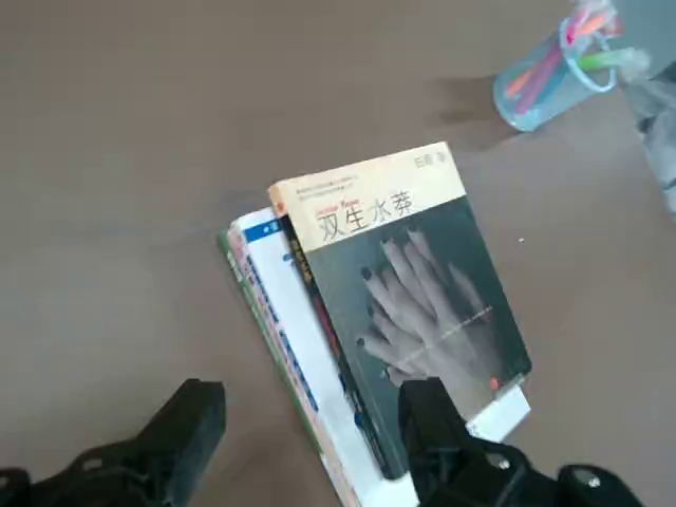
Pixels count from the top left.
From the lens, the larger white book at pixel <285, 327> is about 0.27 metres away.
The larger white book at pixel <285, 327> lies at a distance from the surface at <389, 340> of about 0.07 metres.
The 3D distance between the surface at <541, 389> and the surface at <360, 192> comes to 0.30 metres.
The camera is separated from the surface at <601, 327> by 0.50 metres.
